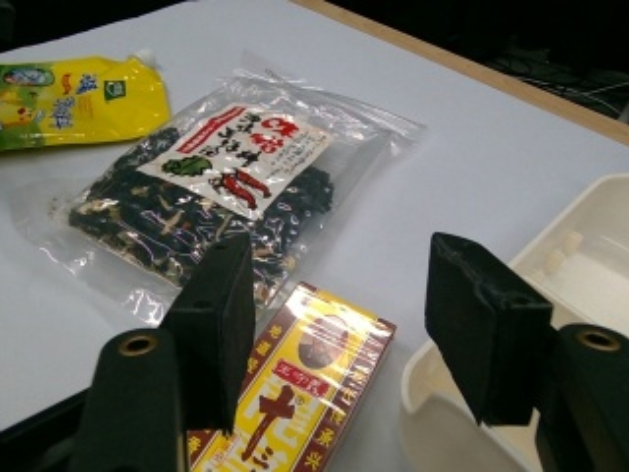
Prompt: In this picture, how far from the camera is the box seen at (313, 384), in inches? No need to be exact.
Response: The box seen at (313, 384) sits about 8 in away.

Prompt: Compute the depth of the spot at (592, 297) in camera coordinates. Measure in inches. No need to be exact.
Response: Approximately 11 in.

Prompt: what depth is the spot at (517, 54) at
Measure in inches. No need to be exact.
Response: It's 78 in away.

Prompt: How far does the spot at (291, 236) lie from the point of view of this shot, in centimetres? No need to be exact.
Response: 27 cm, roughly.

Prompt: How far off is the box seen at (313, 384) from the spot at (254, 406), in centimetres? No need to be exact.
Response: Estimated: 3 cm.

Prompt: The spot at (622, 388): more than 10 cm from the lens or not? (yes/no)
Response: no

